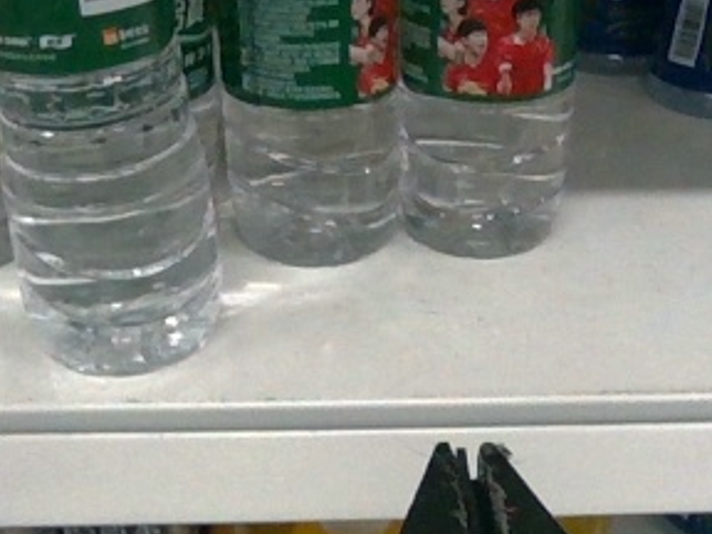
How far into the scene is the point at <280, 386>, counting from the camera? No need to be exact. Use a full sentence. The distance between the camera and the point at <280, 386> comes out to 30 cm.
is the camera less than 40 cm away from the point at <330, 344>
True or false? True
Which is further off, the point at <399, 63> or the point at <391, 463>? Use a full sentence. For the point at <399, 63> versus the point at <391, 463>, the deeper object is the point at <399, 63>.
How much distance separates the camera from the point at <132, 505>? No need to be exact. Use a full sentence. The estimated depth of the point at <132, 505> from the camera is 30 cm.
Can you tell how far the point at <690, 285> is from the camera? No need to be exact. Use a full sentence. In camera coordinates, the point at <690, 285> has a depth of 35 cm.
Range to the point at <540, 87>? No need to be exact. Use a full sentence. From where the picture was taken, the point at <540, 87> is about 33 cm away.
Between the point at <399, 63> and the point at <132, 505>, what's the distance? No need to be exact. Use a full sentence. The point at <132, 505> lies at a distance from the point at <399, 63> of about 17 cm.
